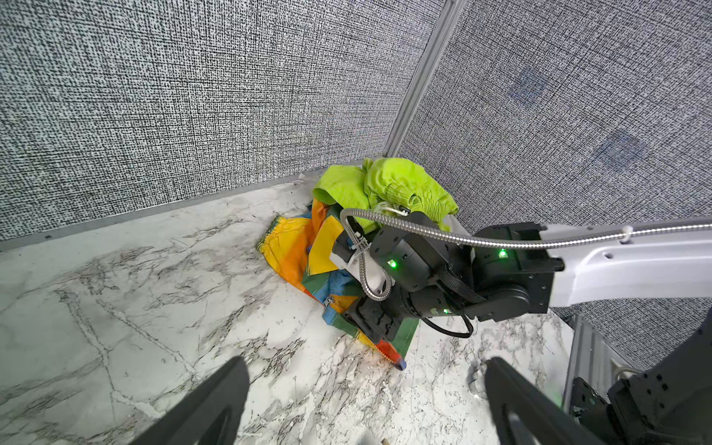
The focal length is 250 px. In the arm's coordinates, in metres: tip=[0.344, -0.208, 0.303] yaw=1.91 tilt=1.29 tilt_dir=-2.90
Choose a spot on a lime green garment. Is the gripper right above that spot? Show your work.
Lime green garment: pixel (391, 180)
Where the gripper would land: below the image
Gap right in the image ~ 0.101 m
Gap up in the image ~ 0.341 m
Image right, in the arm's axes = (cos(yaw), sin(yaw)) = (cos(1.91), sin(1.91)) = (-0.333, 0.943)
Image up, in the arm's axes = (-sin(yaw), cos(yaw)) = (-0.943, -0.333)
Move = gap right * image right + gap up * image up = 0.101 * (-0.333, 0.943) + 0.341 * (-0.943, -0.333) = (-0.355, -0.018) m
New position = tip + move = (0.344, -0.208) + (-0.355, -0.018) = (-0.011, -0.226) m
Length of the move = sqrt((-0.355)**2 + (-0.018)**2) = 0.355 m
Lined up (within 0.02 m)? 0.355 >= 0.02, so no
